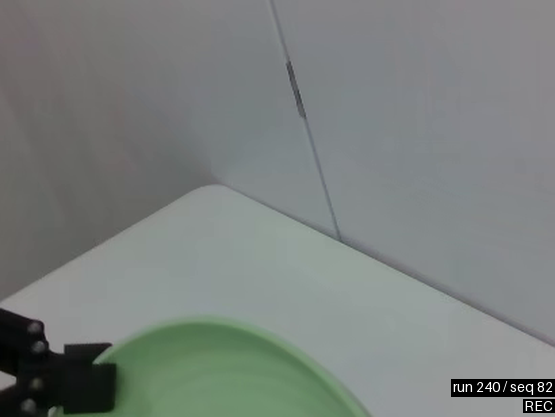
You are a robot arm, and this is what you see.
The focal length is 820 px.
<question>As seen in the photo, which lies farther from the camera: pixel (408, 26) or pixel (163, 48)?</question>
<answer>pixel (163, 48)</answer>
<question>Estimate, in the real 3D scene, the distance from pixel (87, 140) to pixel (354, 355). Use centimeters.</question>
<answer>68.2 cm</answer>
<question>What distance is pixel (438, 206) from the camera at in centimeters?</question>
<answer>56.6 cm</answer>
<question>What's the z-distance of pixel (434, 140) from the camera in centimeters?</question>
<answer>53.1 cm</answer>
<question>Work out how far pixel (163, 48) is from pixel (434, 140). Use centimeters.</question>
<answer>35.3 cm</answer>
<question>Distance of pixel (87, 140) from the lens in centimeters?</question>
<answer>115.0 cm</answer>
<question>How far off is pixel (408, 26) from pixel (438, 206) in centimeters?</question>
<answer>13.3 cm</answer>
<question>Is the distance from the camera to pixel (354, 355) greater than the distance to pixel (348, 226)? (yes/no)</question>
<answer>no</answer>
